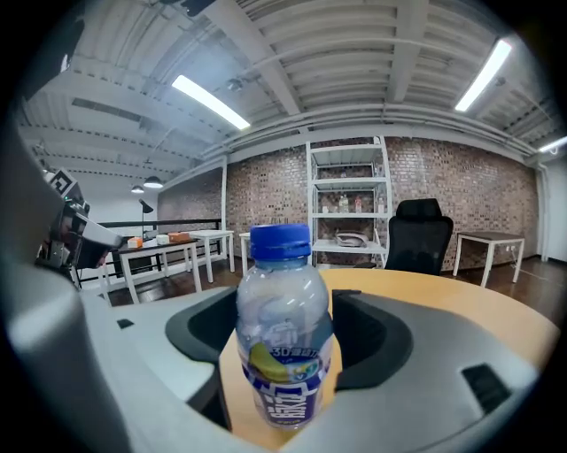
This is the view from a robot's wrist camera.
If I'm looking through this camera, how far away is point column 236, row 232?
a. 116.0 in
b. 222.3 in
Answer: a
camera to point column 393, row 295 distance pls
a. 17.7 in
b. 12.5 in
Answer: b
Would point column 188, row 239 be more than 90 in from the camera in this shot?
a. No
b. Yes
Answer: a
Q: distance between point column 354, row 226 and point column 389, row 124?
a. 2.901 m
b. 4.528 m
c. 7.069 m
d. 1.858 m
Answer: d
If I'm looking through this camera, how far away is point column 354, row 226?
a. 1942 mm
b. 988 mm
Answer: a
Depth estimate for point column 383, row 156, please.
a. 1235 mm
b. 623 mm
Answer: a
